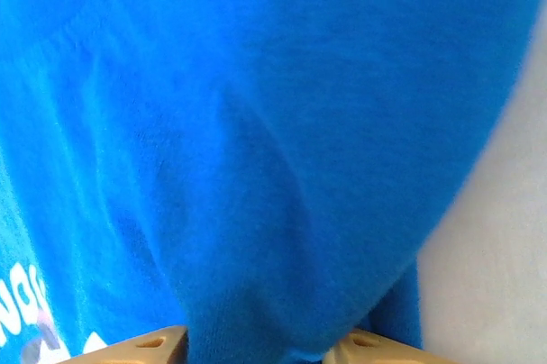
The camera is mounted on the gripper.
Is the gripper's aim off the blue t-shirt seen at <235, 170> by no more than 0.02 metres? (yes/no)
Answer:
No.
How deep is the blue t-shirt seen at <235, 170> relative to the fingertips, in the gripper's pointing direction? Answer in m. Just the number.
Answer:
0.009
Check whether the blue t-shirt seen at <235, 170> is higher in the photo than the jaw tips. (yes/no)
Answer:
Yes.
